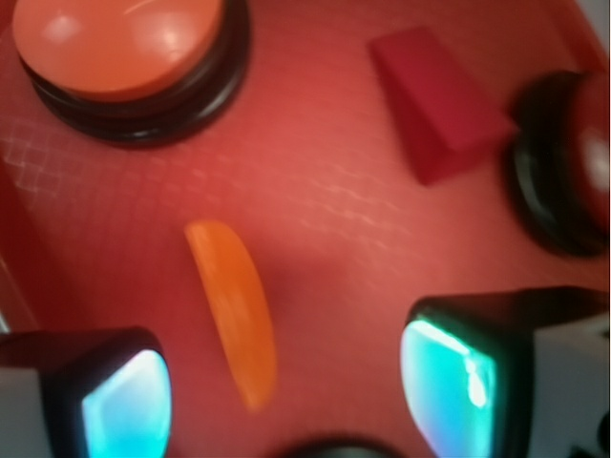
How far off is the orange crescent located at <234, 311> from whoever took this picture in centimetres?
10.3
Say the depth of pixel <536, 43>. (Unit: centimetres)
14.1
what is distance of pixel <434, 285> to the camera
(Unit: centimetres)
13.2
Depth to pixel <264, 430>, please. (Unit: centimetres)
12.5
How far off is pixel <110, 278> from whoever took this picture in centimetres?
11.9
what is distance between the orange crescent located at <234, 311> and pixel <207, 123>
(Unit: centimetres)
7.2
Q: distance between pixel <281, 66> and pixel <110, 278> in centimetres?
10.9
